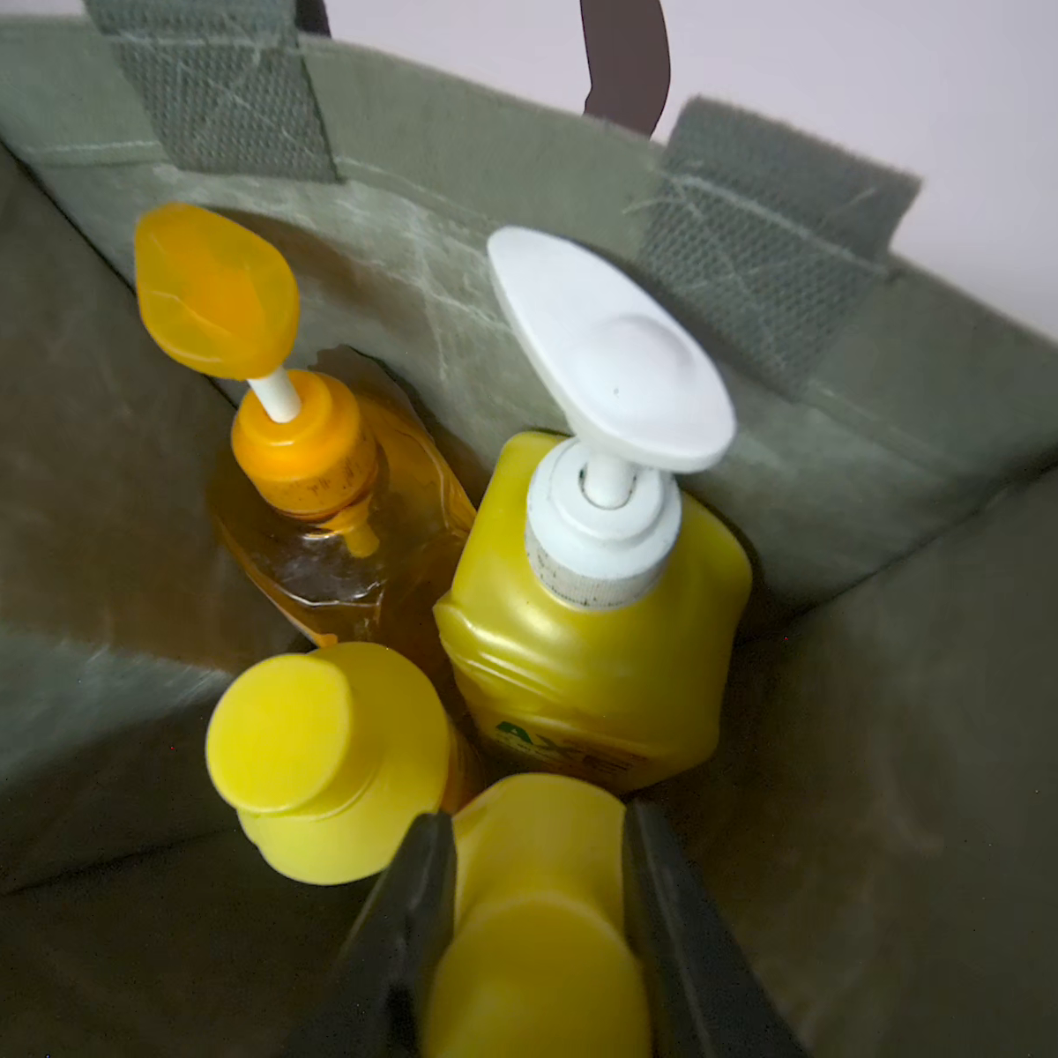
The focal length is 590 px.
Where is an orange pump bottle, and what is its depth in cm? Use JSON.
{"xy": [311, 513], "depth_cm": 17.5}
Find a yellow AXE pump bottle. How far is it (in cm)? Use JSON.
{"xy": [597, 622], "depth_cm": 14.7}
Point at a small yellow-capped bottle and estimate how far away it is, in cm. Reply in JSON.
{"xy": [320, 761], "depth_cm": 11.3}
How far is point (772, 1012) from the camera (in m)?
0.05
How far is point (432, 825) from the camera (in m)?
0.08
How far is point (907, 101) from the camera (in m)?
0.33
